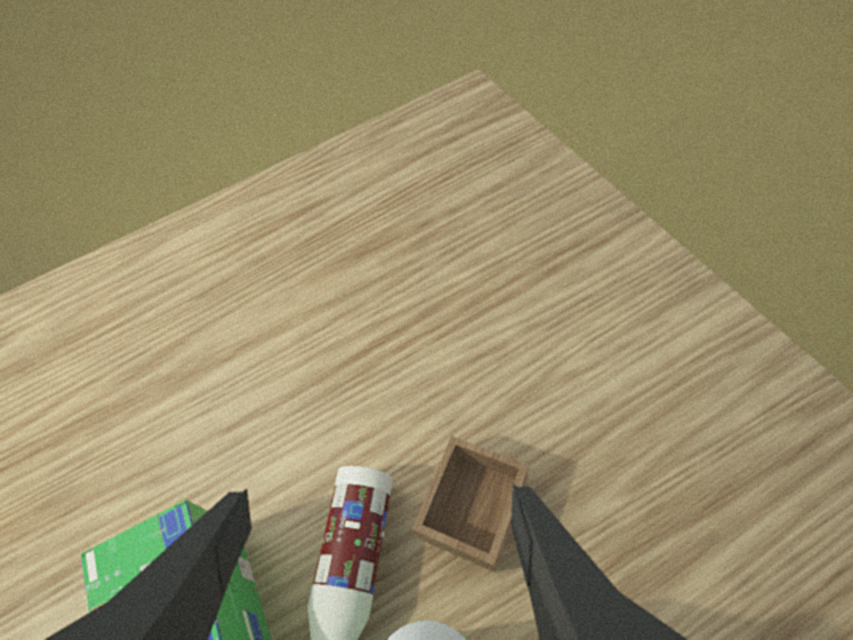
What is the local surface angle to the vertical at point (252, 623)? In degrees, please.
0 deg.
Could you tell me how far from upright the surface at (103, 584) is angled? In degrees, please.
90 deg.
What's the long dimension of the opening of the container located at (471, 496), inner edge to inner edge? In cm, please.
7.4 cm.
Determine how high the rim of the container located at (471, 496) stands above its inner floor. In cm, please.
3.4 cm.
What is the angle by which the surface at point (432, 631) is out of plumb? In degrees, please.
26 deg.
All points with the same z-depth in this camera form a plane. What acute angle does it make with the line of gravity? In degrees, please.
57 deg.
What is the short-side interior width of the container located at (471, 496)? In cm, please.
5.9 cm.
